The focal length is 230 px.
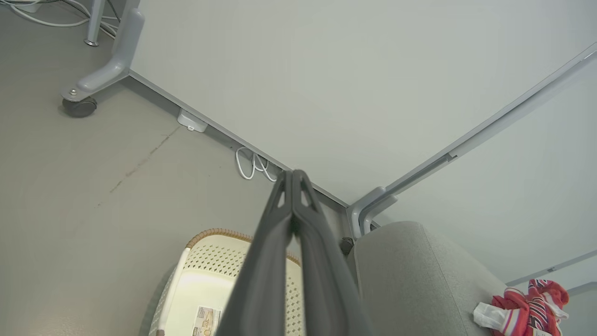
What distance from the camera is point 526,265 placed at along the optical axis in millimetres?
1157

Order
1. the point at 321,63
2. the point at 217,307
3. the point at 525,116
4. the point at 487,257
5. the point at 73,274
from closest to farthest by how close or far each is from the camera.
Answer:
1. the point at 73,274
2. the point at 217,307
3. the point at 321,63
4. the point at 525,116
5. the point at 487,257

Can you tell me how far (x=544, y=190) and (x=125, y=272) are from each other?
136.5 centimetres

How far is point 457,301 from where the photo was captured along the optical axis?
0.468 meters

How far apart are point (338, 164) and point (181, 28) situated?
2.079 feet

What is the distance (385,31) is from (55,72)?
88.4 cm

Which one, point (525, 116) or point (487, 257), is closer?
point (525, 116)

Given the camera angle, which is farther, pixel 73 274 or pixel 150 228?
pixel 150 228

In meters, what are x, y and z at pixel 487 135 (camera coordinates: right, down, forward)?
(0.624, -0.087, 0.741)

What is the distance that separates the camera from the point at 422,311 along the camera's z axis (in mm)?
477

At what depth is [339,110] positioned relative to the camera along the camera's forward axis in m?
0.713

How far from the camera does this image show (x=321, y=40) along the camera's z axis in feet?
1.940

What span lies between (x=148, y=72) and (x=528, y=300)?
109.8 cm

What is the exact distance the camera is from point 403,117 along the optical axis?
720 millimetres

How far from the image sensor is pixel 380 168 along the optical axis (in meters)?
0.851

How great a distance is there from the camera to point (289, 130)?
76.4cm

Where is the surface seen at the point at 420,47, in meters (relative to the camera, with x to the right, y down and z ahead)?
(0.320, -0.299, 0.593)

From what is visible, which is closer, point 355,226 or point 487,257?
point 355,226

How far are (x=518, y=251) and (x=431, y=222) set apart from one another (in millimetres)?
532

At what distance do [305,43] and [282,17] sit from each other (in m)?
0.082

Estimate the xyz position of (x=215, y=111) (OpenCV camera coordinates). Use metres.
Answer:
(-0.268, -0.160, 0.731)

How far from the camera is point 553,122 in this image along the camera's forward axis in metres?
0.687

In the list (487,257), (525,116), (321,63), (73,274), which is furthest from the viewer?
(487,257)
